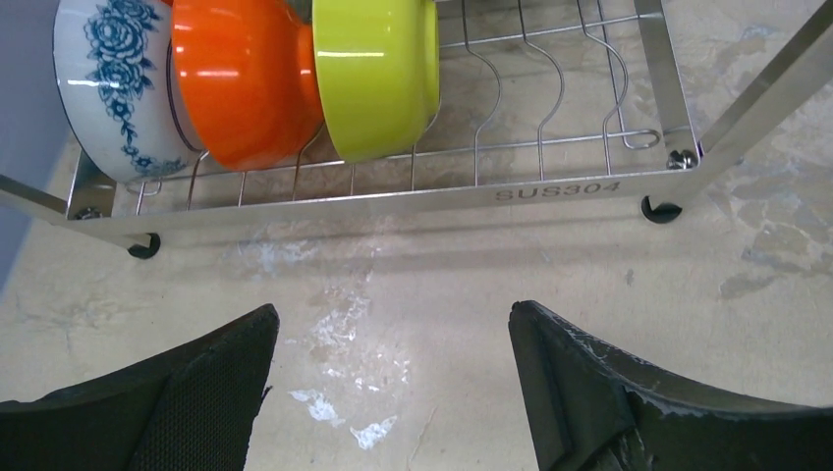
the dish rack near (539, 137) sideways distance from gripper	3.6 inches to the right.
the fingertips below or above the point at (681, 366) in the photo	Above.
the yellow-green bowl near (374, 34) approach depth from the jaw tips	4.5 inches.
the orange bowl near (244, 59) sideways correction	3.2 inches to the left.
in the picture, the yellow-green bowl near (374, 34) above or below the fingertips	Above.
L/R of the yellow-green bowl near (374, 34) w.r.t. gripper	Left.
